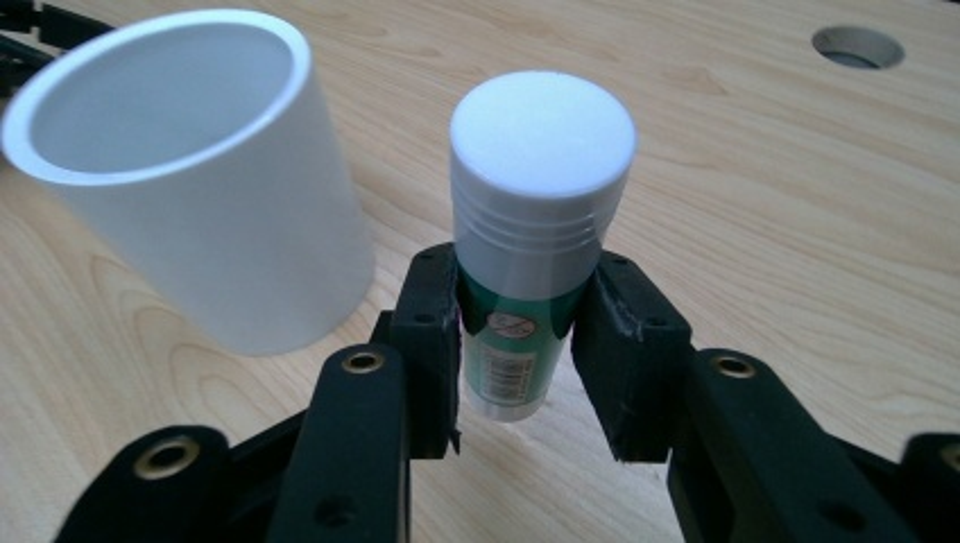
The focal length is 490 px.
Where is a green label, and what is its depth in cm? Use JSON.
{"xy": [517, 329], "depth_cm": 9.0}
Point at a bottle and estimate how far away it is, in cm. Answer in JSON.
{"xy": [542, 127], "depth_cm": 7.0}
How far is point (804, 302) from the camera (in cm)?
19.6
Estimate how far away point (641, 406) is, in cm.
7.7
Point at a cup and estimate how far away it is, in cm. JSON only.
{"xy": [168, 127], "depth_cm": 18.1}
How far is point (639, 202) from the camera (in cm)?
23.2
